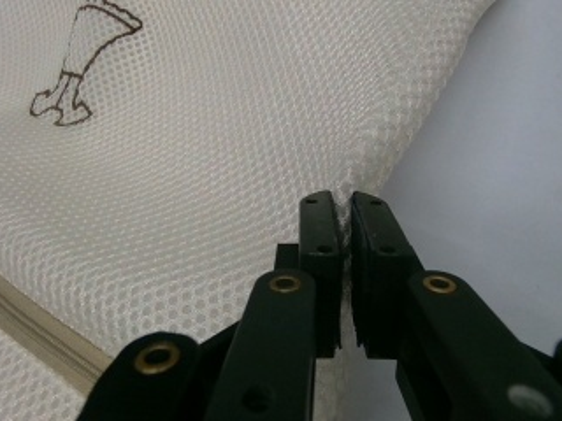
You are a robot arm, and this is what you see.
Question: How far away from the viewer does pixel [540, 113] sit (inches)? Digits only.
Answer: 5.8

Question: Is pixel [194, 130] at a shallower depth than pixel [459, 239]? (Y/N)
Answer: N

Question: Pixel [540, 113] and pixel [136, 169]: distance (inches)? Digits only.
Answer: 6.8

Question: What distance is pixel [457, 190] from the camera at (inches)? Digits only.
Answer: 5.4

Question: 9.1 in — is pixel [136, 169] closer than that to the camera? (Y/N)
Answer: Y

